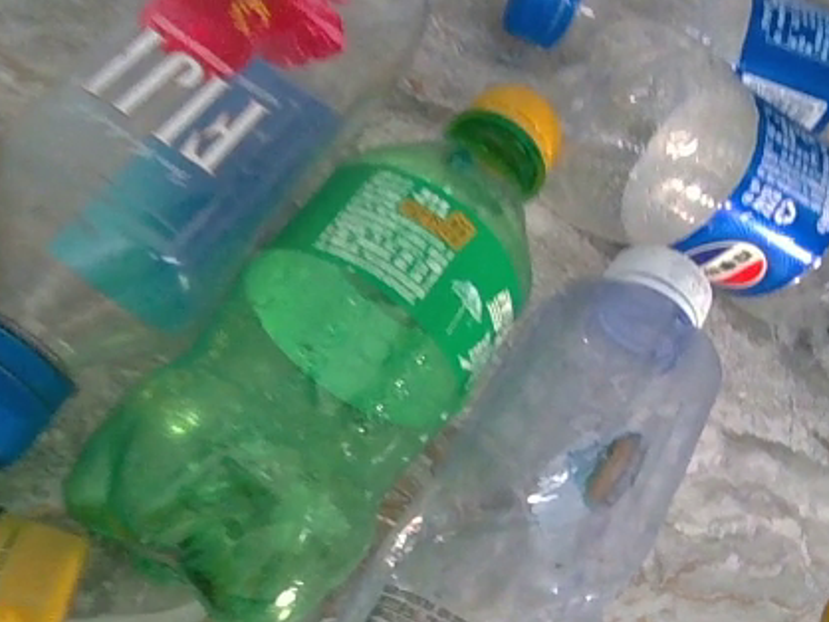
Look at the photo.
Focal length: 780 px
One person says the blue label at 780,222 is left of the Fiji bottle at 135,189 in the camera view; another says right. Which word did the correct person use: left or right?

Right.

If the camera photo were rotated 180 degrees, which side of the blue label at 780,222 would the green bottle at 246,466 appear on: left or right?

Right.

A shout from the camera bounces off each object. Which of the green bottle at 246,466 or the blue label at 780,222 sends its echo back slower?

The blue label.

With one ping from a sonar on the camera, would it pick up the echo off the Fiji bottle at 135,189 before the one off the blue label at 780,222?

Yes.

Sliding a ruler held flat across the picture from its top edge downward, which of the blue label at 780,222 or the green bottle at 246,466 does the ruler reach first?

The blue label.

